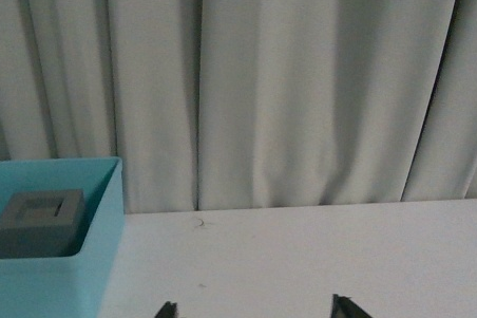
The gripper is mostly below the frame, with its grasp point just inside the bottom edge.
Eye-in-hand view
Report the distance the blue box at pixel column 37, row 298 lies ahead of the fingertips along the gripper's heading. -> 243mm
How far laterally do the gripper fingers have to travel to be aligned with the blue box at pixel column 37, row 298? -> left 174mm
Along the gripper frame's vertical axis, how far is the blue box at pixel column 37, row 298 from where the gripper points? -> down 212mm
